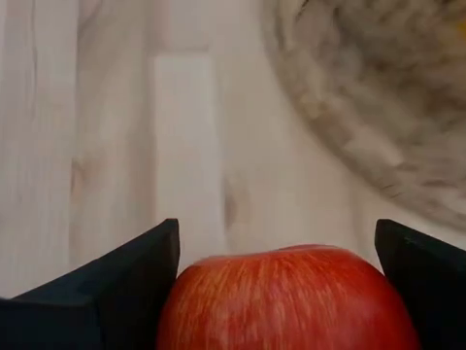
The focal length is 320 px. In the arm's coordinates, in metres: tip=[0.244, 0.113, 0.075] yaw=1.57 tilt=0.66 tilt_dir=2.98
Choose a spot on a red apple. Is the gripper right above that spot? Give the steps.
Red apple: at (284, 297)
Spot straight below the gripper: (252, 249)
Error right in the picture ≈ -0.007 m (measured in the arm's xy plane; from this camera angle, the point appears right of the landing spot)
Error up in the picture ≈ -0.019 m
Picture right, in the arm's axes = (cos(yaw), sin(yaw)) = (cos(1.57), sin(1.57)) = (0.001, 1.000)
Picture up, in the arm's axes = (-sin(yaw), cos(yaw)) = (-1.000, 0.001)
Move = error right × picture right + error up × picture up = -0.007 × (0.001, 1.000) + (-0.019) × (-1.000, 0.001) = (0.019, -0.007) m
Target = tip + move = (0.244, 0.113) + (0.019, -0.007) = (0.263, 0.106) m
Distance to move = √(0.019² + (-0.007)²) = 0.02025 m
Lined up (within 0.02 m)? 0.02025 ≥ 0.02, so no
